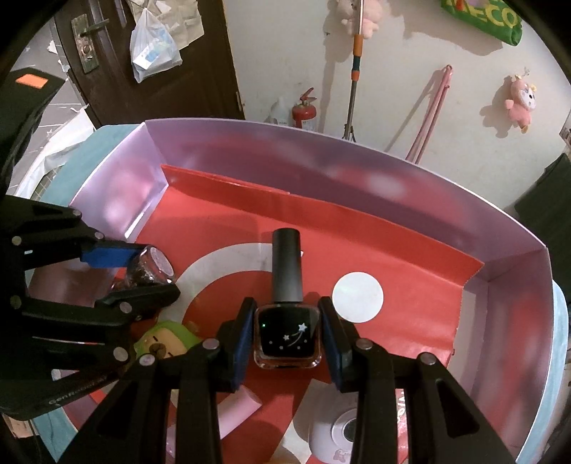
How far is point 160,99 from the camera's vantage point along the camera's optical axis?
642 millimetres

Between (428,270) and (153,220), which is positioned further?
(153,220)

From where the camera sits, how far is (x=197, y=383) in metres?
0.055

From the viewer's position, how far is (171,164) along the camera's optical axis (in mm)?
165

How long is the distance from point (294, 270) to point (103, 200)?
156 millimetres

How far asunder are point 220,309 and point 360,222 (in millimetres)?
102

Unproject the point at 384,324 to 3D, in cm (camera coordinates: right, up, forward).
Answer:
(6.0, -4.7, 11.8)

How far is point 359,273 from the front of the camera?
13.2 centimetres

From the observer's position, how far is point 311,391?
0.106m

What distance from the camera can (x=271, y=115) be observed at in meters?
1.089

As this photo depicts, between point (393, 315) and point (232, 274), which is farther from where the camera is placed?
point (232, 274)

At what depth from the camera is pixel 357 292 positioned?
128mm

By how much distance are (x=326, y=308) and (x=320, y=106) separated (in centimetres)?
117.9

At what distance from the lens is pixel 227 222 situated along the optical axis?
6.14 inches

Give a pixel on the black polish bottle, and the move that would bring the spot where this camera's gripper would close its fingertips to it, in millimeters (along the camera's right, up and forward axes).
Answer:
(287,336), offset (0, -6, -29)

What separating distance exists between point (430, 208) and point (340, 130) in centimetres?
116.9

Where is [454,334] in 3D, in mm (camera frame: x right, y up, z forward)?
(113, -58, 105)

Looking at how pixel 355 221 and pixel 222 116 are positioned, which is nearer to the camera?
pixel 355 221
